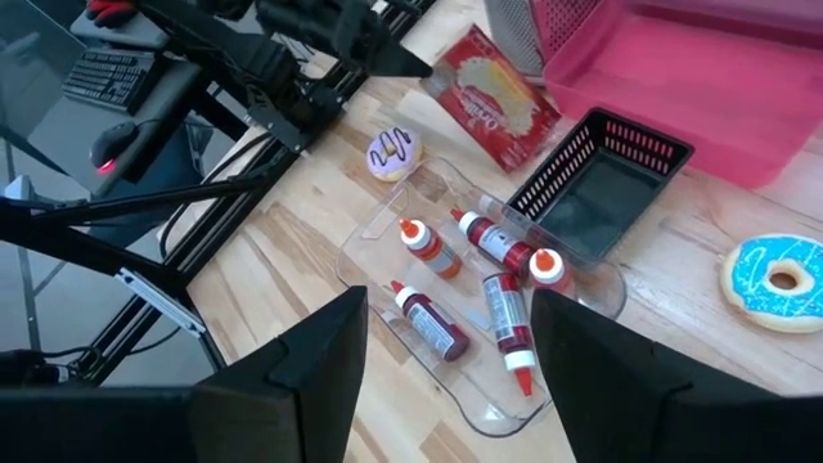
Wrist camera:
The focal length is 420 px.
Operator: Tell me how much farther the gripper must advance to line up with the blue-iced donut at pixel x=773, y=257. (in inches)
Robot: 8.6 inches
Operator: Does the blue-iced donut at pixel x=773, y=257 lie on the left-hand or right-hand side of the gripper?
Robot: right
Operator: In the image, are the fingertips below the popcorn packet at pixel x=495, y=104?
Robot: yes
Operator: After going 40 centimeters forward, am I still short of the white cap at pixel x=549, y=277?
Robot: no
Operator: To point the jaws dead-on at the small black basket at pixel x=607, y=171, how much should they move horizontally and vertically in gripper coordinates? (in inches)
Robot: right by 8.2 inches; down by 1.7 inches
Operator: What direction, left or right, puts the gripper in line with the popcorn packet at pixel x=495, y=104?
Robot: right
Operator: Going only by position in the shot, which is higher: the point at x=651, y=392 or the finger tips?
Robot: the finger tips
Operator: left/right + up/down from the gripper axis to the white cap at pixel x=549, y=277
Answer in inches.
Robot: right by 4.1 inches; down by 4.0 inches
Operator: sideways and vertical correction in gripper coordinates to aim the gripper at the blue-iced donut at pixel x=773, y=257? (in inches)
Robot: right by 11.3 inches; down by 3.3 inches
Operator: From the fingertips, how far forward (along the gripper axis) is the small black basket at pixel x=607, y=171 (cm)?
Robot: 36.6 centimeters
